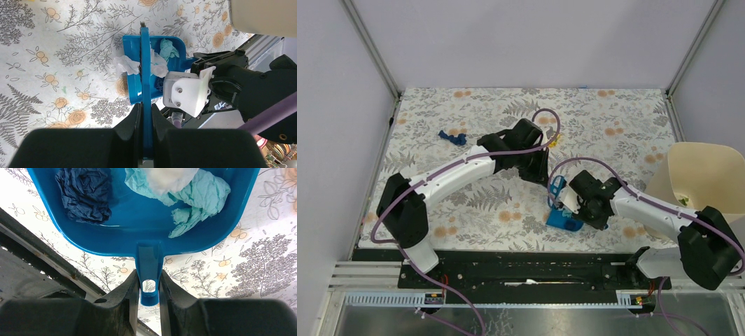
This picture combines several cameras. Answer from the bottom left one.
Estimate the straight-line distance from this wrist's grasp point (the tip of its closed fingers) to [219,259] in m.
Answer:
0.09

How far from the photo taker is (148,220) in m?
0.12

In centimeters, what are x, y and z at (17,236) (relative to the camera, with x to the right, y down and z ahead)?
(-12.3, -1.6, 13.9)

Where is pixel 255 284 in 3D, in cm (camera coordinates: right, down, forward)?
(16.5, 4.8, 23.4)

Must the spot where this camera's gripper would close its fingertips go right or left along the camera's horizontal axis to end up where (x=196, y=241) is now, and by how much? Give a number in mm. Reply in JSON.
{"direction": "right", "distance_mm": 34}

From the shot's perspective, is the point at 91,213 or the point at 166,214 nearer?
the point at 91,213

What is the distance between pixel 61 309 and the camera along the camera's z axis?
0.03 m

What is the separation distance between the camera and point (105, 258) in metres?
0.17

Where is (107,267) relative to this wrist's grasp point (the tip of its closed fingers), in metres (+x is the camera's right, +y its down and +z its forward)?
(-0.048, -0.002, 0.025)

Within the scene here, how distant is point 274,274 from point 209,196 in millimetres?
208

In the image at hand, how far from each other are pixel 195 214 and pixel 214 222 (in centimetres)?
2.1

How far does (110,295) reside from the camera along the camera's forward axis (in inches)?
3.26

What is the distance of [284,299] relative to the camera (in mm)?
281

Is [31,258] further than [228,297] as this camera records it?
No

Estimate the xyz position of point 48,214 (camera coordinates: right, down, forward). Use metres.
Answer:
(-0.084, -0.032, 0.124)

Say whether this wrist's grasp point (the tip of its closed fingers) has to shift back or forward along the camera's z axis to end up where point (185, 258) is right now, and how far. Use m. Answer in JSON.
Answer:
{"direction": "forward", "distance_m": 0.028}

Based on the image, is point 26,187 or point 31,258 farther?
point 31,258

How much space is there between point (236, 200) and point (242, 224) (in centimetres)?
7.1

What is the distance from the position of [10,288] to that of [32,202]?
12.6cm

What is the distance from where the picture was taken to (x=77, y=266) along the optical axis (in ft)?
0.55

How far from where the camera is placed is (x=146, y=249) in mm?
109

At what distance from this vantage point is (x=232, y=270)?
0.20 metres

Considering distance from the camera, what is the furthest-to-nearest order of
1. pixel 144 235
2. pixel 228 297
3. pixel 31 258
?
pixel 228 297, pixel 31 258, pixel 144 235

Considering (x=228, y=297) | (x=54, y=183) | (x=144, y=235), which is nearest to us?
(x=54, y=183)

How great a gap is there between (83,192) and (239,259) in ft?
0.61

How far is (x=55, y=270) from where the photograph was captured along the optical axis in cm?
18.0

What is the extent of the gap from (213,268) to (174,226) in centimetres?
10.6
